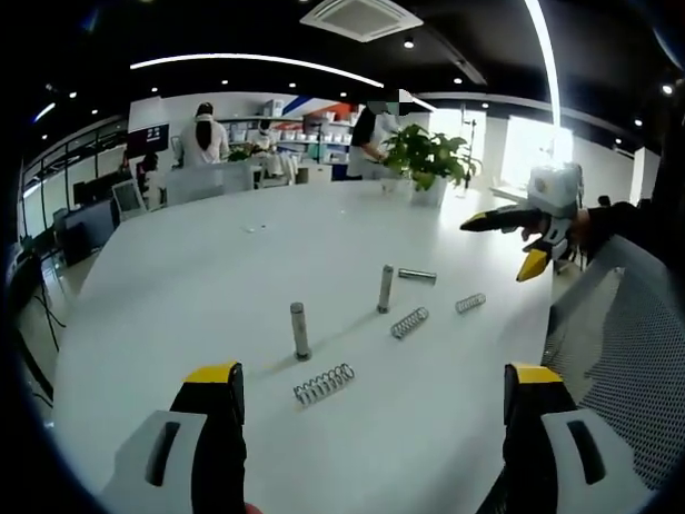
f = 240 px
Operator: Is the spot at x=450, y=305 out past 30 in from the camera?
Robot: no
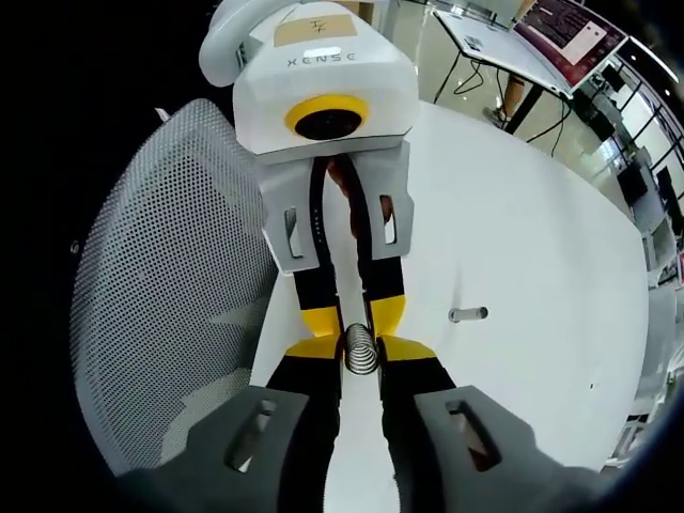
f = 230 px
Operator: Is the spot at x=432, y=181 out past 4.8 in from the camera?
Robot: yes
